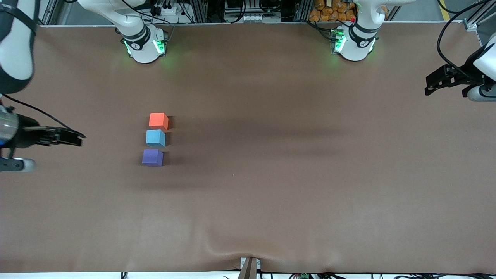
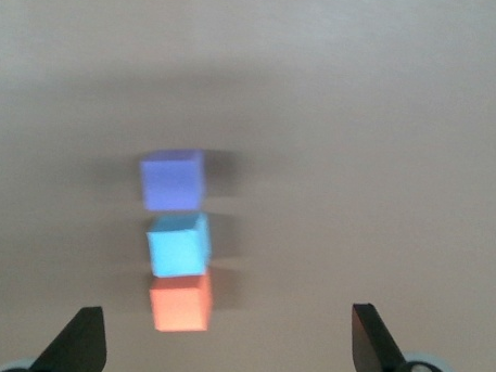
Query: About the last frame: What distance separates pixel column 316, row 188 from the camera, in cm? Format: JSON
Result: {"estimate_cm": 54.5}
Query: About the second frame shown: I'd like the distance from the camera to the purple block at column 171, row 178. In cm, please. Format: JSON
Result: {"estimate_cm": 48.7}
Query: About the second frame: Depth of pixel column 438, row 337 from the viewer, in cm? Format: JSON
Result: {"estimate_cm": 60.6}
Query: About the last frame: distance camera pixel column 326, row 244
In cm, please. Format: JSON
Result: {"estimate_cm": 56.9}
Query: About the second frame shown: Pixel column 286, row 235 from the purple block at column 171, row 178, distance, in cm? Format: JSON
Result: {"estimate_cm": 17.9}
